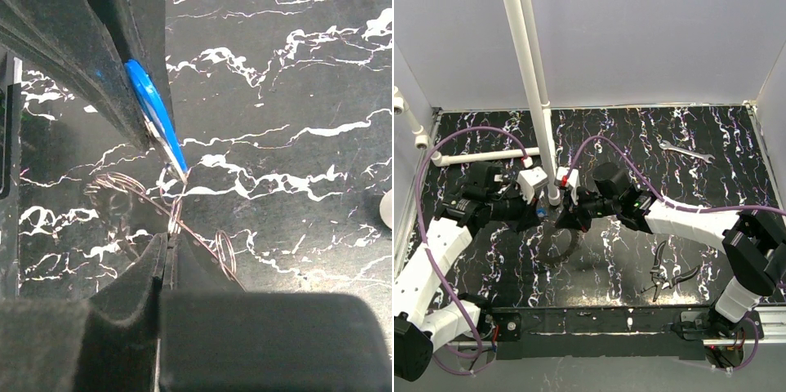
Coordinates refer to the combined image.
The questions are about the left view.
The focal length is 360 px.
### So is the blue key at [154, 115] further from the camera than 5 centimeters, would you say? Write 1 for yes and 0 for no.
1

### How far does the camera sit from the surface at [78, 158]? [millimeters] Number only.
326

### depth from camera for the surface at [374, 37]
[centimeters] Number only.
30.9

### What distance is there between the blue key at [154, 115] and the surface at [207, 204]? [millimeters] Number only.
187

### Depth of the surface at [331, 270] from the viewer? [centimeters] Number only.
26.1

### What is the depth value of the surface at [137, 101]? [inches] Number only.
4.6

